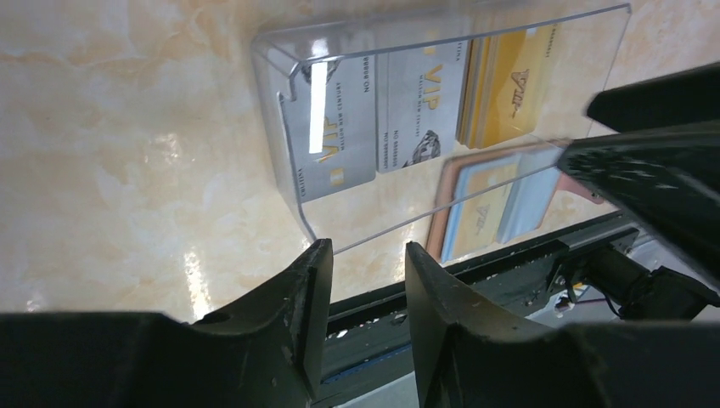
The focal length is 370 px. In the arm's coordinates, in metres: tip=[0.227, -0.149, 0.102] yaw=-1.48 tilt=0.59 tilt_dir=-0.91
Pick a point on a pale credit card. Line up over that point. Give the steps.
Pale credit card: pixel (421, 72)
Where the gripper would land: (300, 176)
Offset right in the image ≈ 0.077 m
Offset up in the image ≈ 0.048 m
Image right, in the arm's axes = (cos(yaw), sin(yaw)) = (cos(-1.48), sin(-1.48)) = (0.091, -0.996)
Image up, in the arm's axes = (-sin(yaw), cos(yaw)) = (0.996, 0.091)
Move = offset right × image right + offset up × image up = 0.077 × (0.091, -0.996) + 0.048 × (0.996, 0.091) = (0.055, -0.072) m
Target = tip + move = (0.227, -0.149) + (0.055, -0.072) = (0.282, -0.221) m
Distance to move = √(0.055² + (-0.072)²) = 0.091 m
Lined up before moving (within 0.02 m)? 0.091 ≥ 0.02, so no
